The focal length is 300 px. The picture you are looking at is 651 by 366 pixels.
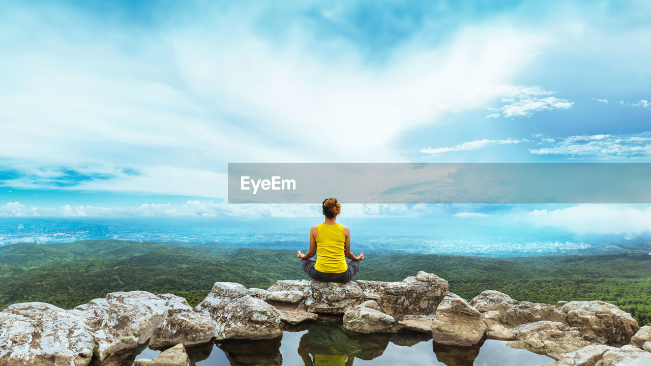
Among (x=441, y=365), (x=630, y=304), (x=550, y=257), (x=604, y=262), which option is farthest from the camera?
(x=550, y=257)

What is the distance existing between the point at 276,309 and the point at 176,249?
7762 centimetres

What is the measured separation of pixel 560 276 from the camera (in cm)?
3719

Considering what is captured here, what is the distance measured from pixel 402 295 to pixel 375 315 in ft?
3.69

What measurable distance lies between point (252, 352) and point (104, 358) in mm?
2322

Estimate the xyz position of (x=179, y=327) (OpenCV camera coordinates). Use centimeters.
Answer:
(-265, 261, 548)

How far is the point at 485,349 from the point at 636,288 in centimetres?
3279

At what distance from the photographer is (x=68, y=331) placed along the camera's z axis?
491cm

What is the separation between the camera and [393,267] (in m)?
45.0

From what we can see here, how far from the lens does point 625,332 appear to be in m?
5.50

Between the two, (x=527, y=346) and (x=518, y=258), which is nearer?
(x=527, y=346)

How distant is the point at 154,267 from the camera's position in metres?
52.9

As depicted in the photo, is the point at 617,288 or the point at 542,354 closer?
the point at 542,354

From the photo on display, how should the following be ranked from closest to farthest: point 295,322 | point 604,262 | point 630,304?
point 295,322 → point 630,304 → point 604,262

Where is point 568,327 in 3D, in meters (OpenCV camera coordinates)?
(4.68, 2.79, 5.83)

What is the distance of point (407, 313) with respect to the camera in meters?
6.90

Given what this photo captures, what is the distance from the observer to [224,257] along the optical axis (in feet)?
209

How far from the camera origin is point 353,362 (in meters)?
4.84

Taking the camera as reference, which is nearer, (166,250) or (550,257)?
(550,257)

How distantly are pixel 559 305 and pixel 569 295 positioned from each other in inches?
884

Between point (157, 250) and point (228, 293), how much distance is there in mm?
77448

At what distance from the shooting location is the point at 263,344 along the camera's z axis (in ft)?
18.1

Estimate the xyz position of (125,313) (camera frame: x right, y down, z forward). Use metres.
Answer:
(-3.85, 2.51, 5.83)
